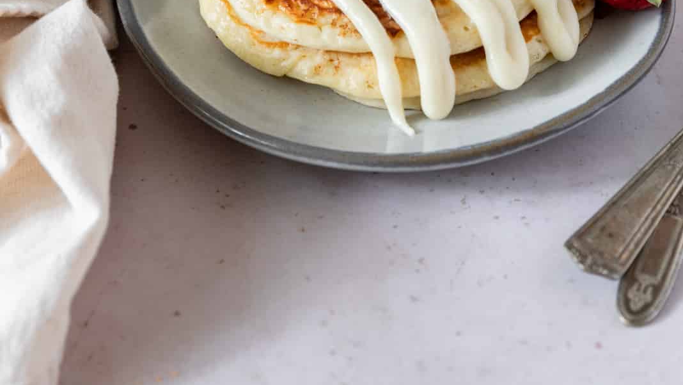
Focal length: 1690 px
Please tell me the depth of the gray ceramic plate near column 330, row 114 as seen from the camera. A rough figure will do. 512 millimeters
